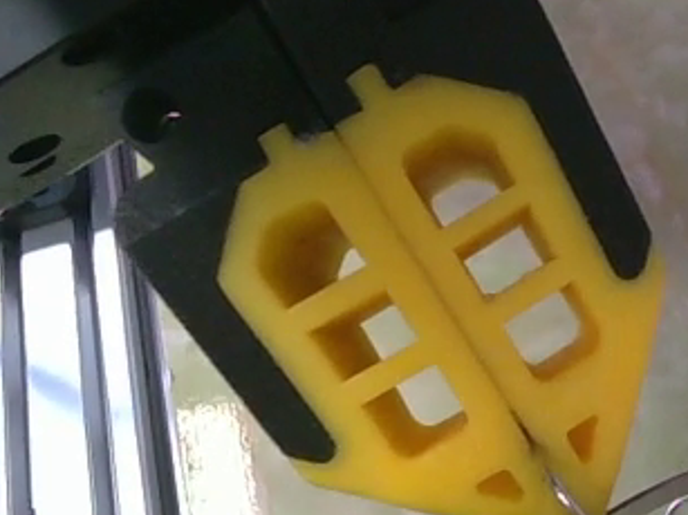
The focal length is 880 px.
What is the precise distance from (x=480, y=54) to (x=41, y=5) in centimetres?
4.5

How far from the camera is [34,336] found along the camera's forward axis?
0.352 metres

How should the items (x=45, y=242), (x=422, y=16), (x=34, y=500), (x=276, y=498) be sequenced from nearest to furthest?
1. (x=422, y=16)
2. (x=276, y=498)
3. (x=34, y=500)
4. (x=45, y=242)

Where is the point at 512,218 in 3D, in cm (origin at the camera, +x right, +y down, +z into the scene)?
(1.9, -0.5, 9.9)

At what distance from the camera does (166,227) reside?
0.098 m

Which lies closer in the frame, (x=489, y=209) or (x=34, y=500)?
(x=489, y=209)

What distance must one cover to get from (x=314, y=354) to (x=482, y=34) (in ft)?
0.132

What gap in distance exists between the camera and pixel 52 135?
0.368 feet

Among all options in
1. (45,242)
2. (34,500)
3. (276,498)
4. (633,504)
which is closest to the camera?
(633,504)

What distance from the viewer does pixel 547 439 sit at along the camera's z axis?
0.345ft

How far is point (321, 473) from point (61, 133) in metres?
0.052

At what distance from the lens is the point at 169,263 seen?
9.8cm

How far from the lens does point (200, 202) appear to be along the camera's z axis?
97 mm

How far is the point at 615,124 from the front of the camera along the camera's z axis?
0.332m

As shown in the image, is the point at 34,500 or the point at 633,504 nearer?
the point at 633,504

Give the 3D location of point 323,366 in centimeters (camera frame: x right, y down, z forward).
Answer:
(-0.2, 1.2, 10.1)

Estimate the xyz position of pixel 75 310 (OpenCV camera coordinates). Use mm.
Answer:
(-102, 20, 354)

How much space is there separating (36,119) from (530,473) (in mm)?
72

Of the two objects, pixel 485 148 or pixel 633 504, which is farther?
pixel 633 504

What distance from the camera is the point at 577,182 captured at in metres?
0.097

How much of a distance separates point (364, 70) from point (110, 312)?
10.84 inches

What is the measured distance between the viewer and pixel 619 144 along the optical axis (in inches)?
12.88

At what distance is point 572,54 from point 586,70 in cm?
1.0
